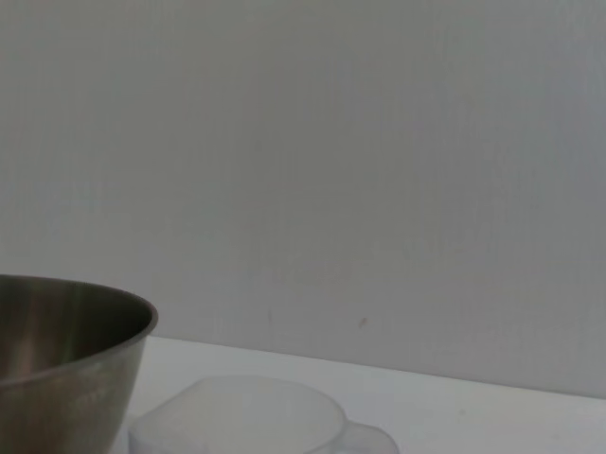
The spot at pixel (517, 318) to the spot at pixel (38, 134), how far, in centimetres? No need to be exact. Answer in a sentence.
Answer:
The distance separating the spot at pixel (517, 318) and the spot at pixel (38, 134) is roughly 46 cm.
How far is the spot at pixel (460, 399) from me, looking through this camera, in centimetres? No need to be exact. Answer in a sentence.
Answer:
In camera coordinates, the spot at pixel (460, 399) has a depth of 44 cm.
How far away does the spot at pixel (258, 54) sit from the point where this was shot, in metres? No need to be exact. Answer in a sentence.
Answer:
The range from the camera to the spot at pixel (258, 54) is 0.47 m.
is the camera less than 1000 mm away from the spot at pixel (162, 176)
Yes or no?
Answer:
yes
